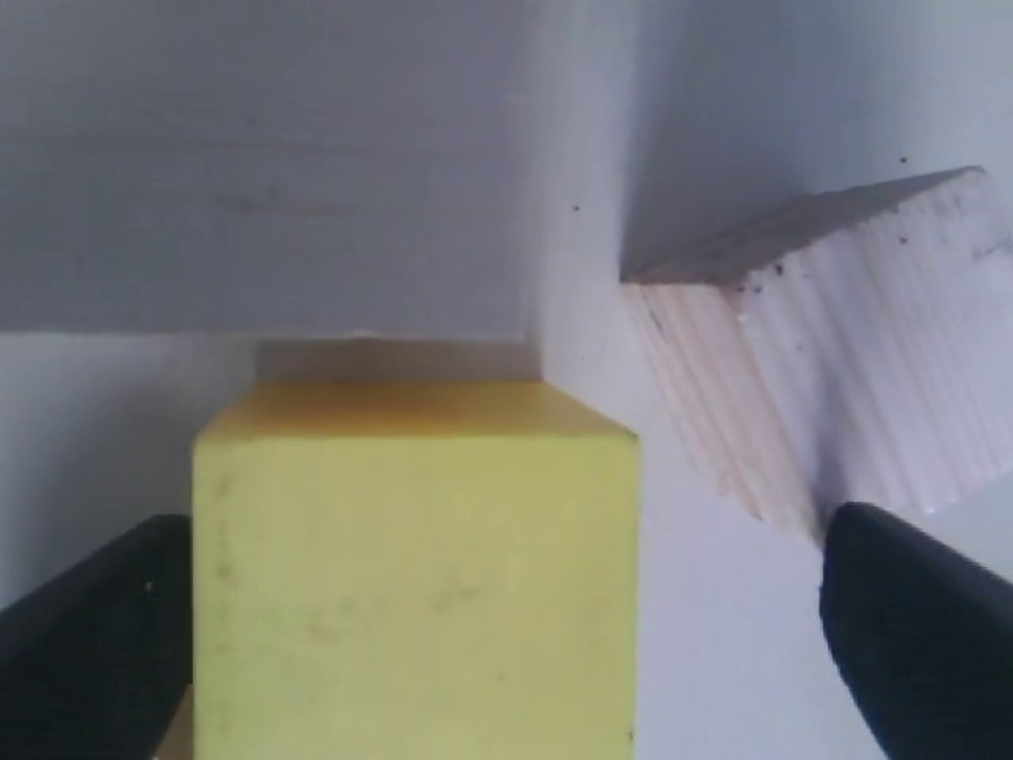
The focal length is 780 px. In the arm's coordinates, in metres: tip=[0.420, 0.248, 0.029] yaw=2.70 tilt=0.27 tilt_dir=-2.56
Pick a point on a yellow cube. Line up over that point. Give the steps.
Yellow cube: pixel (413, 580)
Going straight down, the gripper lands at: (514, 568)
Gap right in the image ≈ -0.016 m
Gap up in the image ≈ 0.004 m
Image right, in the arm's axes = (cos(yaw), sin(yaw)) = (cos(2.70), sin(2.70)) = (-0.904, 0.427)
Image up, in the arm's axes = (-sin(yaw), cos(yaw)) = (-0.427, -0.904)
Move = gap right · image right + gap up · image up = -0.016 · (-0.904, 0.427) + 0.004 · (-0.427, -0.904) = (0.013, -0.010) m
Target = tip + move = (0.420, 0.248) + (0.013, -0.010) = (0.433, 0.238) m
Length of the move = √(0.013² + (-0.010)²) = 0.016 m
Lined up to begin with (within 0.02 m)? 0.016 < 0.02, so yes
